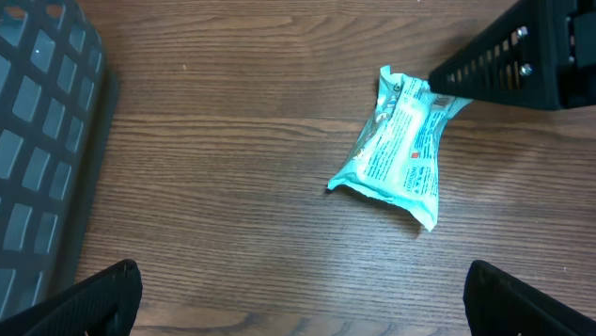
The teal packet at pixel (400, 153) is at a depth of 0.22 meters.
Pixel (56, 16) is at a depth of 0.20 meters.
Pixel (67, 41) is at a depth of 0.21 meters.
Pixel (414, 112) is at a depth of 0.23 meters.
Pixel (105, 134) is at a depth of 0.28 meters.
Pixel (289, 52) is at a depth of 0.30 meters.
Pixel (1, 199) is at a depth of 0.17 meters.
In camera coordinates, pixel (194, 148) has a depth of 0.27 meters.
